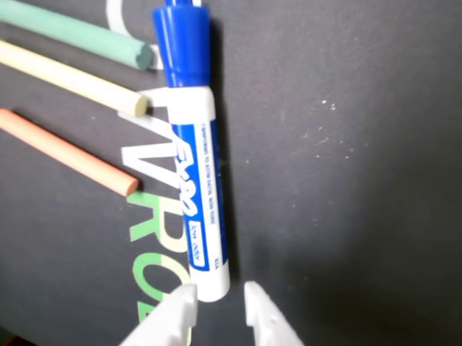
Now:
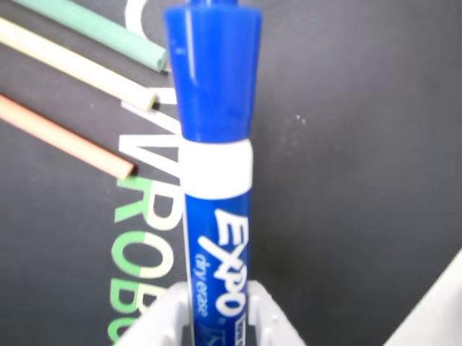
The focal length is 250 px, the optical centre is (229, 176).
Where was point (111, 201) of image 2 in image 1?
[125, 219]
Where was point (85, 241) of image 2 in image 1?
[109, 260]
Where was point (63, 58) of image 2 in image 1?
[56, 72]
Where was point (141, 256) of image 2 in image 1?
[160, 280]
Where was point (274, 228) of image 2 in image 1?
[310, 257]
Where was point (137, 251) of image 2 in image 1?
[156, 274]
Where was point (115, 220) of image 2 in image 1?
[131, 240]
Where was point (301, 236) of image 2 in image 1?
[351, 270]
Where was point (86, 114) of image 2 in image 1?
[90, 129]
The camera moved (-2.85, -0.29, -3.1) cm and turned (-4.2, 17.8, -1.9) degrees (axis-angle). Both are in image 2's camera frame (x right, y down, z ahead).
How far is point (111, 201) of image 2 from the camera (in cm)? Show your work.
In image 1: (125, 219)
Lens distortion: small
Without the rotation = (125, 219) rotated by (4.2, -17.8, 1.9) degrees = (17, 202)
Shift in x = 17 - 111 = -94 px
Pixels from centre = 17 - 229 = -212 px
Depth = (focal length * move right - pixels from centre * move ahead) / shift = (250 * (-2.85) - (-212) * (-3.1)) / (-94) = (-712.5 - 657.2) / (-94) = -1369.7 / (-94) = 14.6 cm
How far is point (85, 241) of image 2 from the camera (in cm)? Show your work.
In image 1: (109, 260)
Lens distortion: small
Without the rotation = (109, 260) rotated by (4.2, -17.8, 1.9) degrees = (-6, 251)
Shift in x = -6 - 85 = -91 px
Pixels from centre = -6 - 229 = -235 px
Depth = (focal length * move right - pixels from centre * move ahead) / shift = (250 * (-2.85) - (-235) * (-3.1)) / (-91) = (-712.5 - 728.5) / (-91) = -1441 / (-91) = 15.8 cm
